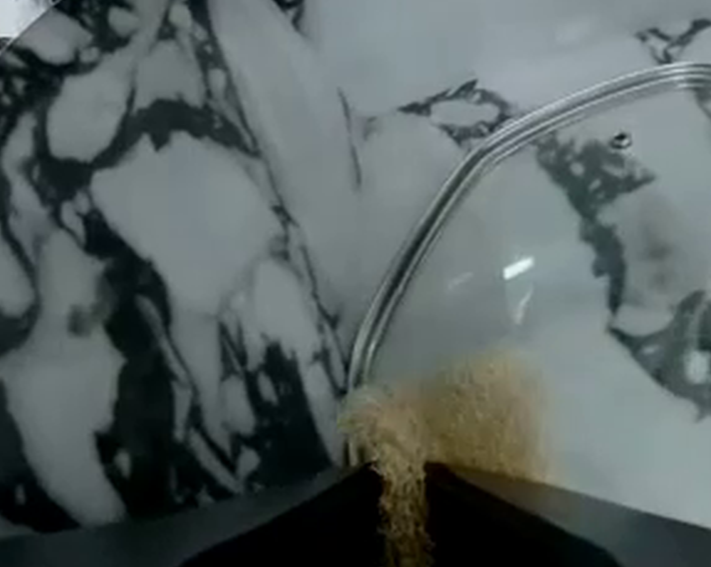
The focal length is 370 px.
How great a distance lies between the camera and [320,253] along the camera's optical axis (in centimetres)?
16.5

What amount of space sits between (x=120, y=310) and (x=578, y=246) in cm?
16.0

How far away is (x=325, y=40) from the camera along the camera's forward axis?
201mm

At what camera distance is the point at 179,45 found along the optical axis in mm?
115

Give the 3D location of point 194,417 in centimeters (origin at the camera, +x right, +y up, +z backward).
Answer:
(-4.3, -3.5, -9.3)

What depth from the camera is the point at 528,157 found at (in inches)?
6.69

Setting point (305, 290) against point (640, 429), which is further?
point (305, 290)

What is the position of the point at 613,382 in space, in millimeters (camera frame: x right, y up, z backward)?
(91, -36, -112)

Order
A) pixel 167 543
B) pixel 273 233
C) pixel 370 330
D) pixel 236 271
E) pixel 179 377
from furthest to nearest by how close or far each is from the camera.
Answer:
pixel 370 330
pixel 273 233
pixel 236 271
pixel 179 377
pixel 167 543

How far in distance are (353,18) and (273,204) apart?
130 millimetres

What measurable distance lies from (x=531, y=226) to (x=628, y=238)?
0.042 meters

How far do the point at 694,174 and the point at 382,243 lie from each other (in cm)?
15.4

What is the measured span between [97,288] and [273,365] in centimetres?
6.0

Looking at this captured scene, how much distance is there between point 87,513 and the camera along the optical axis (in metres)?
0.063

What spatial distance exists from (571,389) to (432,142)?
0.515ft

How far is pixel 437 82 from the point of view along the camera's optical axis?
222 millimetres

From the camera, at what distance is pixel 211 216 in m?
0.116

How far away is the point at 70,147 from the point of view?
0.258 ft

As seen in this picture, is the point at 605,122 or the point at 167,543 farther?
the point at 605,122

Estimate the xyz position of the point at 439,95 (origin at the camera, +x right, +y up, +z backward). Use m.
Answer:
(0.053, 0.125, -0.226)

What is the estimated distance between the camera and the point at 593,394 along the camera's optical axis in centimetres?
11.4

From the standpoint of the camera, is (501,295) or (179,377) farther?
(501,295)

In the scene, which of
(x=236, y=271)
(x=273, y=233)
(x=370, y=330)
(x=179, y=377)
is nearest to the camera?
(x=179, y=377)
